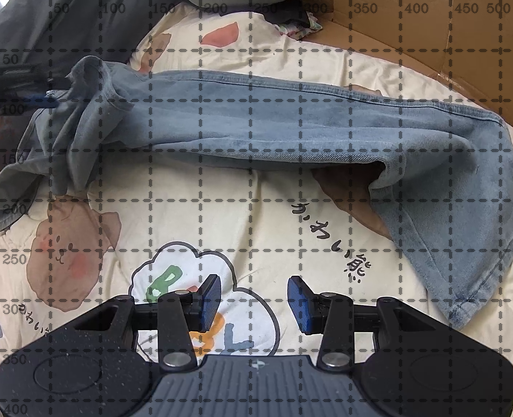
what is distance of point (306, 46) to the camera 41.8 cm
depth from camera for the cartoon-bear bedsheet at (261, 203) 27.8 cm
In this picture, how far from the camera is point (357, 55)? 37.9 cm
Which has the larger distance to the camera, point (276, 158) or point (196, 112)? point (196, 112)
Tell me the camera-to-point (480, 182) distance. 20.4 cm
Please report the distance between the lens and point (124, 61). 53.1 cm
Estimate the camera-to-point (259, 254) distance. 25.3 cm
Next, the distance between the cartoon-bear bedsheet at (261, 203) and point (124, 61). 54.6 cm
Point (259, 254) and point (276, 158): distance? 9.1 cm
